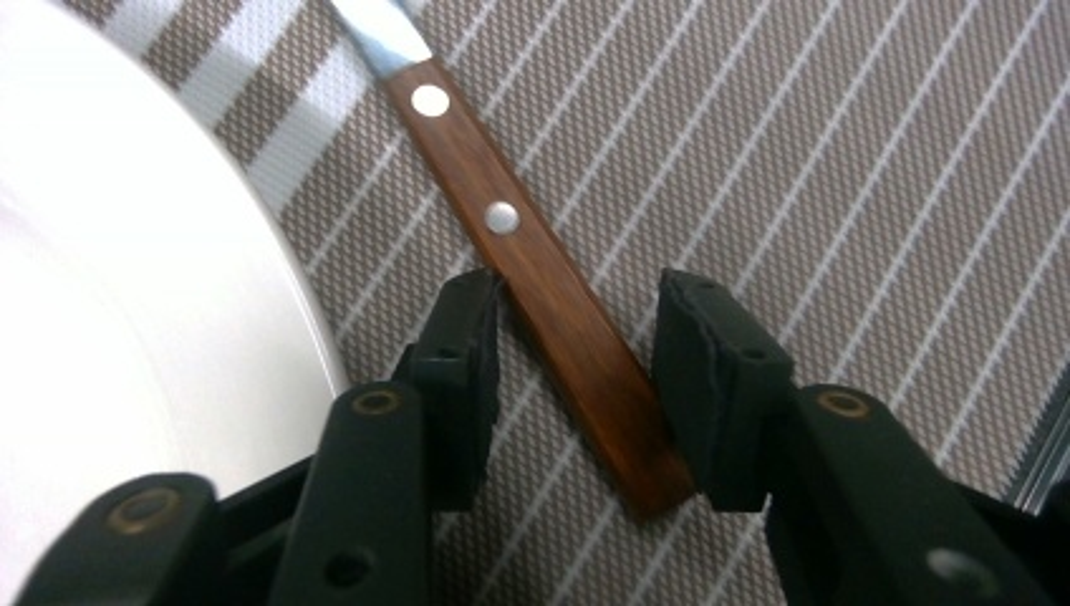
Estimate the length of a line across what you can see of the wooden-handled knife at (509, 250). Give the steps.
Physical size: about 1.4 cm
Edge pixels: (487, 263), (548, 228)
Size in pixels = sqrt((548 - 487)^2 + (263 - 228)^2) = 70 px
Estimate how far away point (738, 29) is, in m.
0.116
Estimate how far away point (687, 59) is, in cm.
11.5
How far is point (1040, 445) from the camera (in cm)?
11.0
